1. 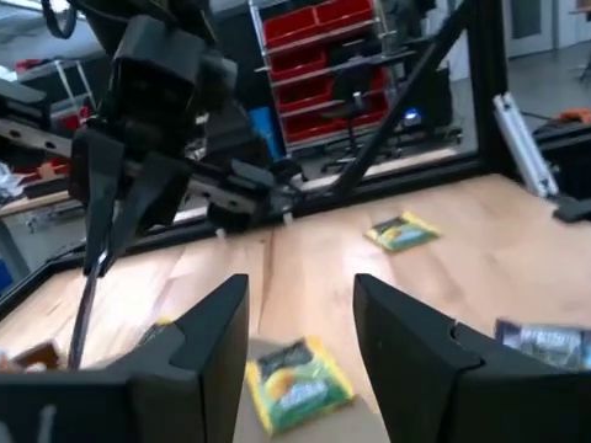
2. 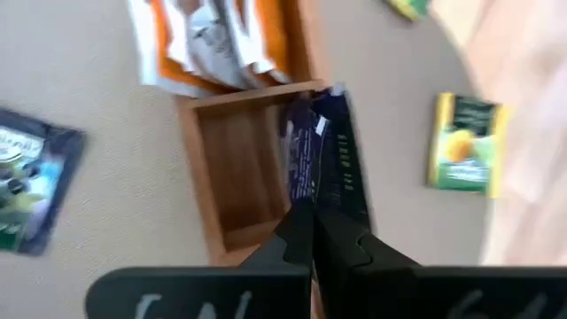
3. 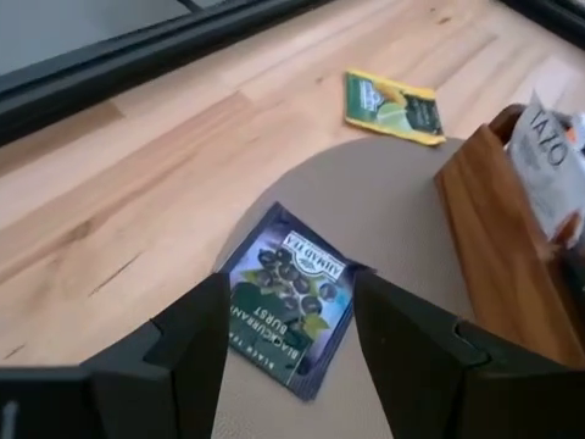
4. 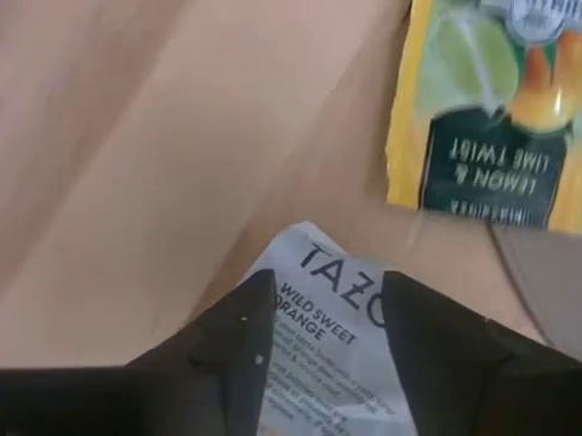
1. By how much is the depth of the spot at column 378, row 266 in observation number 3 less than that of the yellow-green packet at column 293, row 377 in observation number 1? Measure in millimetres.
73 mm.
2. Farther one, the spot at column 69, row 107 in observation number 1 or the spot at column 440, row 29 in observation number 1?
The spot at column 69, row 107 in observation number 1.
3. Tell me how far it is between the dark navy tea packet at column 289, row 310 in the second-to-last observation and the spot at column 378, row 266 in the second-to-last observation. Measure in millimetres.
~62 mm.
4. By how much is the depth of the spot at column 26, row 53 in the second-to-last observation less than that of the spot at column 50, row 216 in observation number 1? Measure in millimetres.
3750 mm.
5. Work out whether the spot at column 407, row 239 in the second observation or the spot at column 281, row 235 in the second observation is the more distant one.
The spot at column 407, row 239 in the second observation.
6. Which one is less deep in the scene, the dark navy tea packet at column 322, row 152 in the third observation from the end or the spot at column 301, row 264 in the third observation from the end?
The spot at column 301, row 264 in the third observation from the end.
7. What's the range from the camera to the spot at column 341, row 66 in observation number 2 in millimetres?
~202 mm.
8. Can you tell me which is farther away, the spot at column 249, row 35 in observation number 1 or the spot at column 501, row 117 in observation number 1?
The spot at column 249, row 35 in observation number 1.
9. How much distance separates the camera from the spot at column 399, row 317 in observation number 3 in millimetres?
~80 mm.
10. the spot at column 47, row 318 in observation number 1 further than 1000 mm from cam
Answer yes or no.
No.
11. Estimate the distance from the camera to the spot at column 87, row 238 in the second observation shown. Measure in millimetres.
~165 mm.
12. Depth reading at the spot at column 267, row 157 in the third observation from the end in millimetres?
~185 mm.
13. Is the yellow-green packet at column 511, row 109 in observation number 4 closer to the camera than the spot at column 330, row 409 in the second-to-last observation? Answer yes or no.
Yes.
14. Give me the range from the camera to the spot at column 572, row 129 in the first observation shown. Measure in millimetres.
~615 mm.
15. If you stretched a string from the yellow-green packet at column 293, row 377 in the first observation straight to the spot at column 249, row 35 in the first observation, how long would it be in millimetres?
~4292 mm.
